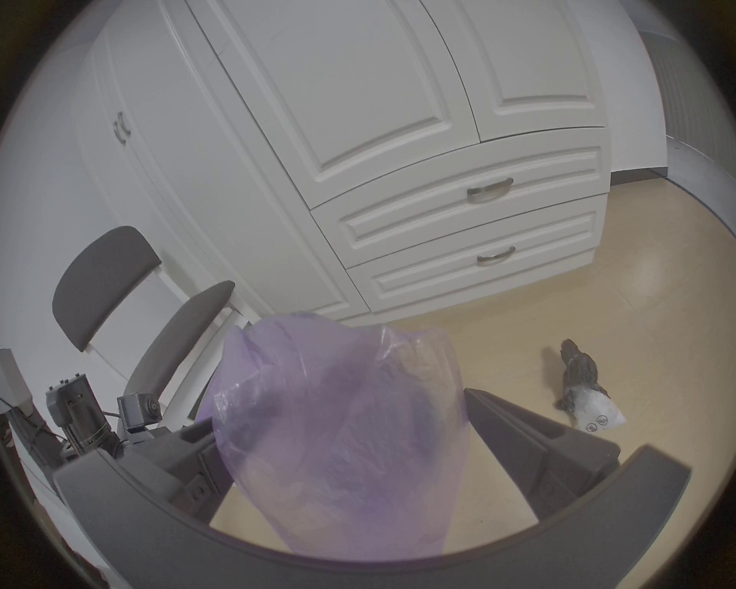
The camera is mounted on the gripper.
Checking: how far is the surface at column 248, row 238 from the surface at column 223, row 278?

~0.221 m

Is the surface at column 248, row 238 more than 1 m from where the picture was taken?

No

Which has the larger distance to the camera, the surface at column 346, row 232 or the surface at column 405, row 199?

The surface at column 346, row 232

